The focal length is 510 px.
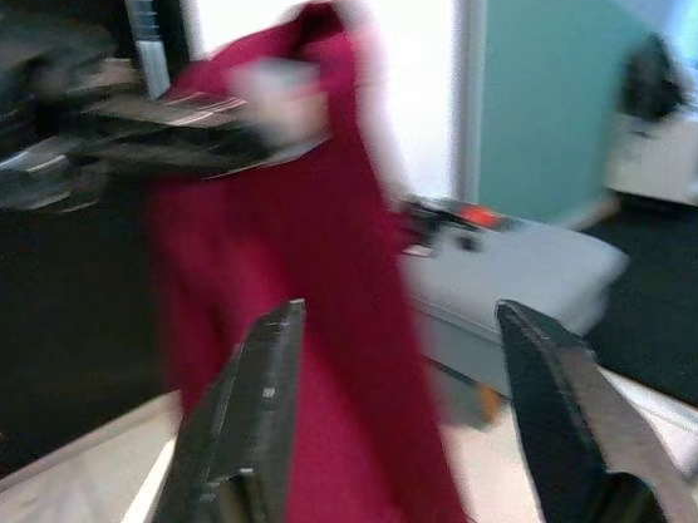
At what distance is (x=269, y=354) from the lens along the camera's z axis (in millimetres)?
88

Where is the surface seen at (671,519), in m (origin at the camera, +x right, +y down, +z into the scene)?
(0.039, 0.032, 0.062)

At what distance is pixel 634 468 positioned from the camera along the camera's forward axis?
67 millimetres

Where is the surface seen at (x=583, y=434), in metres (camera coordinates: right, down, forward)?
(0.034, 0.025, 0.072)

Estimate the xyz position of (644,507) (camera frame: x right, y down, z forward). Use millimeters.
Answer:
(38, 32, 65)

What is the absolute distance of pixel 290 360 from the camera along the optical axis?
0.305 feet

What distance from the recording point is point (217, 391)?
0.266 feet

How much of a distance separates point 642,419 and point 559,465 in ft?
0.047

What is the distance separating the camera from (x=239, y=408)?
7.8 centimetres

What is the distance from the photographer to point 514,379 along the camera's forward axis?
0.099 meters

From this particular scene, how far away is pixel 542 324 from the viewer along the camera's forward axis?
3.82 inches

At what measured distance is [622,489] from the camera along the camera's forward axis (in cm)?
6.7

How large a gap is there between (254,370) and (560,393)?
0.049 meters

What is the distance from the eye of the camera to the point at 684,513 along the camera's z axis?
0.063 metres
